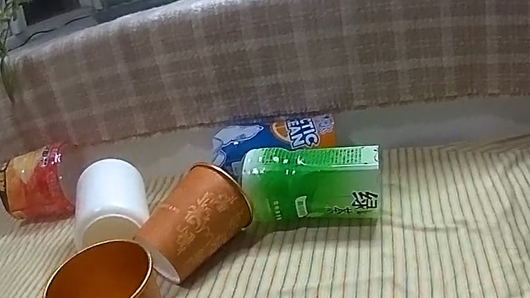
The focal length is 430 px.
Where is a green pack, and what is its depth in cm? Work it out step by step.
Pixel: (321, 183)
Opposite edges: (243, 187), (380, 184)
Size in the image = √((380 − 243)² + (187 − 184)²) = 137 px
Actual size ≈ 11.3 cm
Depth = focal length × actual size / size in the image = 430 × 11.3 / 137 = 35.5 cm
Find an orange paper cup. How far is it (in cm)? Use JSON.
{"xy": [106, 277], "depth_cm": 25.6}
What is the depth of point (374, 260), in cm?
32.5
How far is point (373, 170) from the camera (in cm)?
33.7
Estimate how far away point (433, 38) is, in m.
0.388
